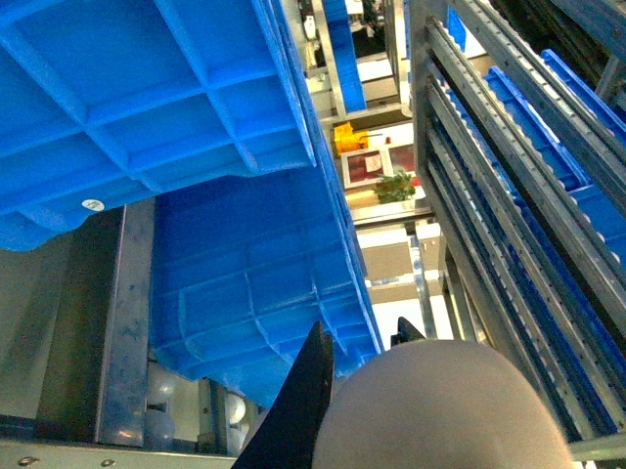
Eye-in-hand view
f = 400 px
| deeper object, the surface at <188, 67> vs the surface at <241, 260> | surface at <241, 260> |
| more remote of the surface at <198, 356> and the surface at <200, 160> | surface at <198, 356> |
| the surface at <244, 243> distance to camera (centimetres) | 31.9 |
